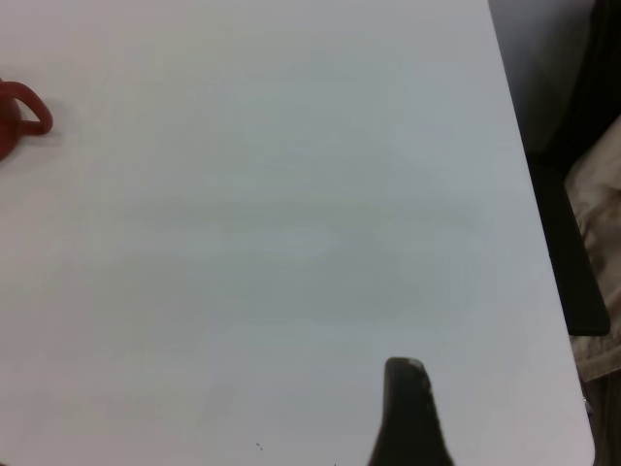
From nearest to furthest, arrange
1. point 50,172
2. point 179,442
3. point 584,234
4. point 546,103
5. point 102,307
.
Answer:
1. point 179,442
2. point 102,307
3. point 50,172
4. point 584,234
5. point 546,103

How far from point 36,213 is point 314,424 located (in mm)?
308

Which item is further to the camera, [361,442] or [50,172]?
[50,172]

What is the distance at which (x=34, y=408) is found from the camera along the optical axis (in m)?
0.449

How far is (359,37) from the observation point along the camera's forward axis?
2.137 feet

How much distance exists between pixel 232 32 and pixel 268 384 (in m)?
0.390

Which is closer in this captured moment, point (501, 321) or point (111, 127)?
point (501, 321)

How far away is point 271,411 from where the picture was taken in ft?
1.488

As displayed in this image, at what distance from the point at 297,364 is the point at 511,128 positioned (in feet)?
1.061

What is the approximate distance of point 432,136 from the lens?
58.7cm

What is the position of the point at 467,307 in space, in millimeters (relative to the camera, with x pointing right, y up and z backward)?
(137, -58, -500)

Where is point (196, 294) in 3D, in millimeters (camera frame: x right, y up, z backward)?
(-92, -48, -498)

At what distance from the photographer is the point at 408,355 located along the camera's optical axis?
1.566ft

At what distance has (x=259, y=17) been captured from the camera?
0.661 m

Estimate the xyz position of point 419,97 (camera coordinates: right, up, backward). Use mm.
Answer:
(118, 145, -611)

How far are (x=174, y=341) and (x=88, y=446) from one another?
96 mm

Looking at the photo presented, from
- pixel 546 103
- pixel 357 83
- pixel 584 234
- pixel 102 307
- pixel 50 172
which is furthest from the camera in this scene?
pixel 546 103

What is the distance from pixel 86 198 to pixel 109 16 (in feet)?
0.775

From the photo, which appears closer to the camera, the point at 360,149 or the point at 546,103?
the point at 360,149

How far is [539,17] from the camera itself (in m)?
0.923

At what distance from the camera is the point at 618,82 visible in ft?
2.644

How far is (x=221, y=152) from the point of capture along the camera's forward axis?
1.870 ft

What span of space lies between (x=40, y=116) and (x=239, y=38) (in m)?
0.224
